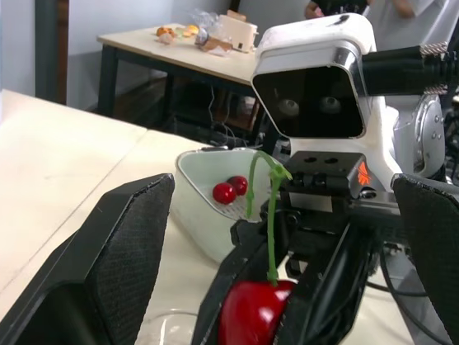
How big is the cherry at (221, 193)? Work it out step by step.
Physical span ≈ 3.0 cm
Endpoints: (213, 193), (236, 193)
Span in pixels = 236 - 213 = 23 px
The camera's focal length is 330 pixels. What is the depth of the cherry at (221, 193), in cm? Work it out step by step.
Distance = focal length · physical span / span in pixels = 330 · 3.0 / 23 = 43.0 cm
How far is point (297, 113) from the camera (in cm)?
14.1
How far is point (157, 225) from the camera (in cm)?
8.7
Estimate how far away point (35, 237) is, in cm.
32.6
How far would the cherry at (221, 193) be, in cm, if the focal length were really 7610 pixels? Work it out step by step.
Distance = focal length · physical span / span in pixels = 7610 · 3.0 / 23 = 992.6 cm
